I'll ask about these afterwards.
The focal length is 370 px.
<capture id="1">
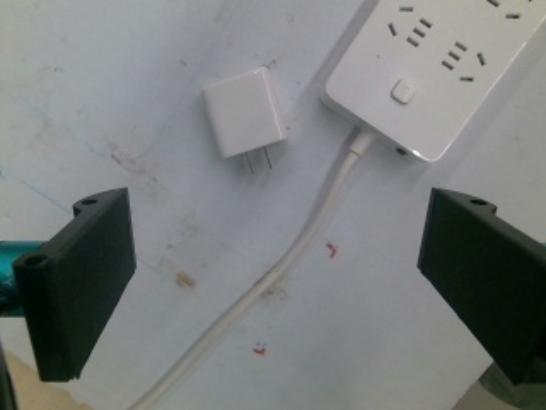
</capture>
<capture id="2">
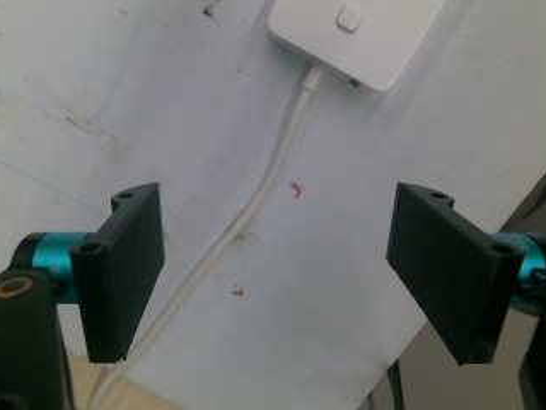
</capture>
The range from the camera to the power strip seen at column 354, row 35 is 8.7 inches.
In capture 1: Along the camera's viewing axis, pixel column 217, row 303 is 11.0 inches out.
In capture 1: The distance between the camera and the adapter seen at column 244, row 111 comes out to 9.4 inches.
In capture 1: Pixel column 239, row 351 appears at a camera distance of 11.2 inches.
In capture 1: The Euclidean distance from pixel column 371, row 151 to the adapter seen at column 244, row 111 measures 3.6 inches.
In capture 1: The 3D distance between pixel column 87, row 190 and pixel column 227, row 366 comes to 6.8 inches.
